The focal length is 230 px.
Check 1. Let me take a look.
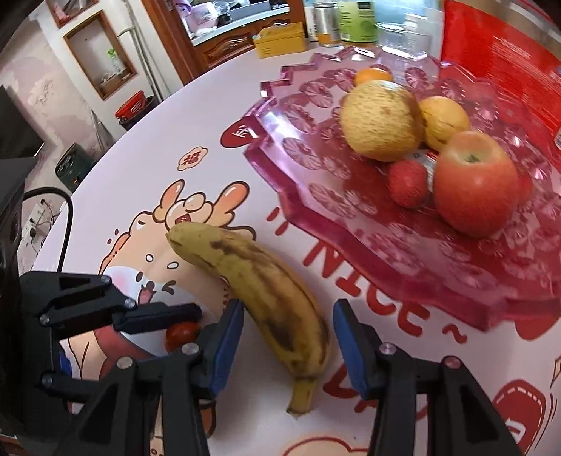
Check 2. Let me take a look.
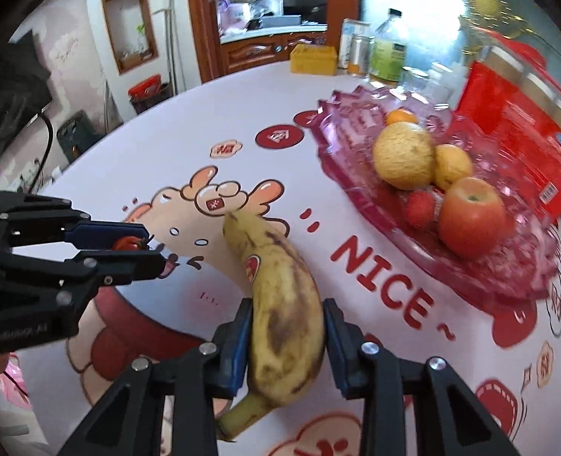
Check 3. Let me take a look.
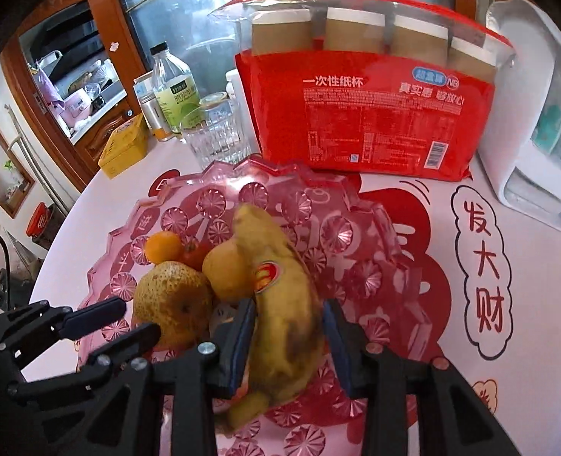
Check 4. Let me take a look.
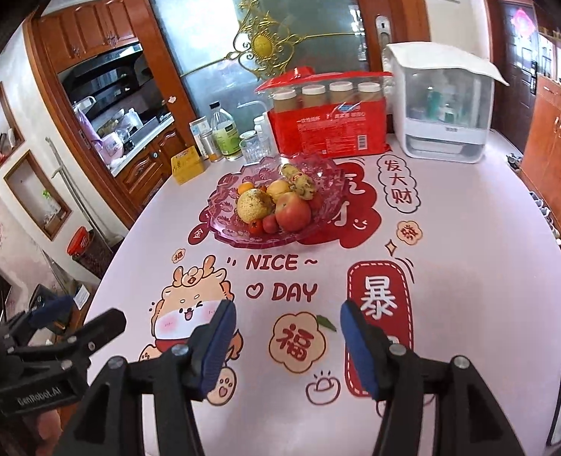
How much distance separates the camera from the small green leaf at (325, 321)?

29.5 centimetres

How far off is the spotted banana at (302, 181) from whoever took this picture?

38.9 centimetres

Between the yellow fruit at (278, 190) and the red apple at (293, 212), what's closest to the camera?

The red apple

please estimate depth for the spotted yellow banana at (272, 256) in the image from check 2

12.2 centimetres

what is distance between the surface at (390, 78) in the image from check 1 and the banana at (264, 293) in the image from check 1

20.4 centimetres

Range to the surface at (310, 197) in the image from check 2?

20.5 centimetres

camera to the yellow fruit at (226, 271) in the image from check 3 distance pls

16.3 centimetres

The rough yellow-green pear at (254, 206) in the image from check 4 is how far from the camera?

41.5 centimetres

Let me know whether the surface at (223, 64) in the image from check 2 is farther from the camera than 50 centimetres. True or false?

True

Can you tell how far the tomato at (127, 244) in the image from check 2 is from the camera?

11.6 centimetres

